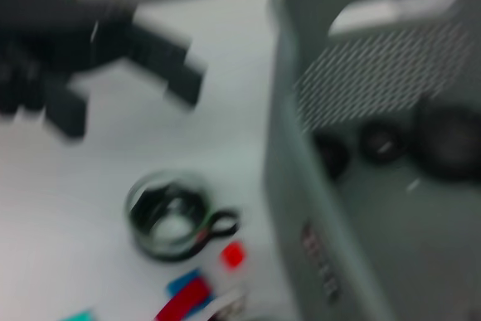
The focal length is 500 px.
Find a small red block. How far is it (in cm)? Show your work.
Pixel: (233, 255)
Opposite edges: (225, 263), (242, 245)
Apparent span = sqrt((242 - 225)**2 + (263 - 245)**2) = 25 px
Physical span ~ 2.2 cm
Distance = focal length * physical span / apparent span = 500 * 2.2 / 25 = 44.0 cm
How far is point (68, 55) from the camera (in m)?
0.295
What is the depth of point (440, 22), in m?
0.439
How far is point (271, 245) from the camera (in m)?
0.451
